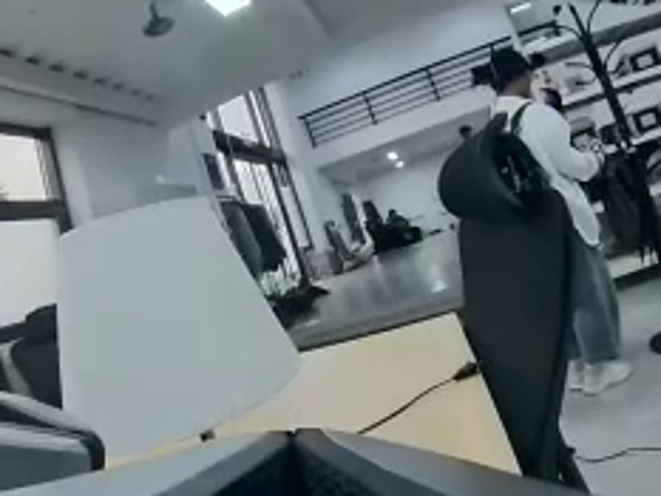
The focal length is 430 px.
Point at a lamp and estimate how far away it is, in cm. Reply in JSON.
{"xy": [177, 347], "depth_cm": 29.0}
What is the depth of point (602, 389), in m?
1.587
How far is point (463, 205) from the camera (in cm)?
80.6
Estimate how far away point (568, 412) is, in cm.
156.8
